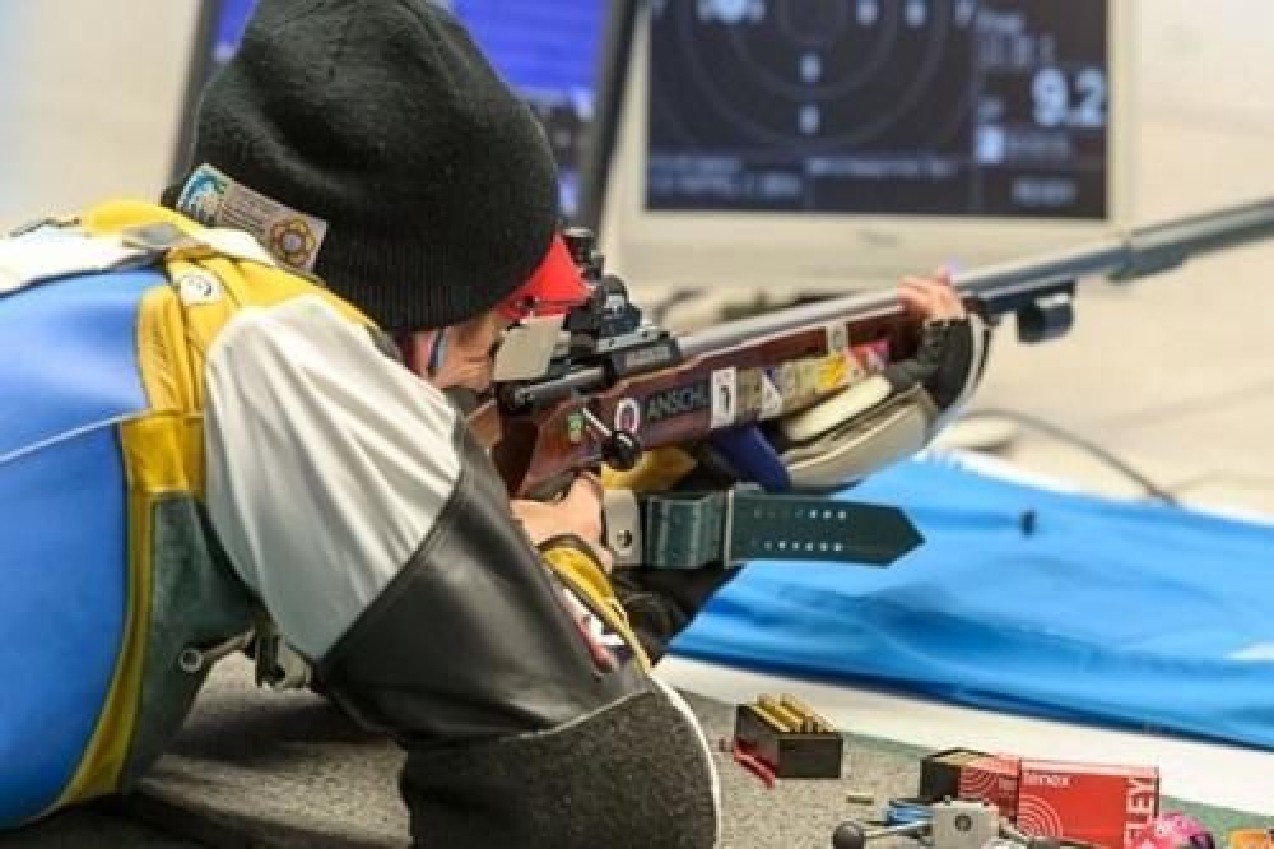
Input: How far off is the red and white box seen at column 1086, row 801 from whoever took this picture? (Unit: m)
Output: Approximately 1.99 m
